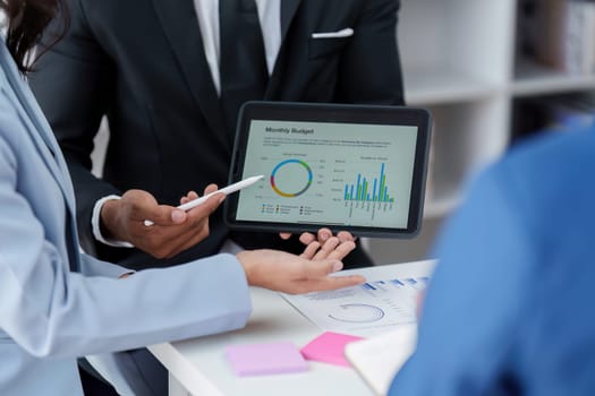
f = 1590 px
**Question:** Regardless of distance from the camera, is the white stylus pen or the tablet @ (329, 168) bigger? Return JSON.
**Answer:** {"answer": "tablet"}

**Question:** how far away is the white stylus pen from the camera in this shot
Report lengths in metres. Return JSON.
**Answer:** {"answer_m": 1.98}

**Question:** Based on this photo, what's the distance between the white stylus pen @ (218, 191) and the pink sticky note @ (265, 359), in metres? Return JSON.
**Answer:** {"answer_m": 0.29}

**Question:** Report the longest visible dimension of the pink sticky note @ (265, 359). Report lengths in metres. Return JSON.
**Answer:** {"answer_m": 0.09}

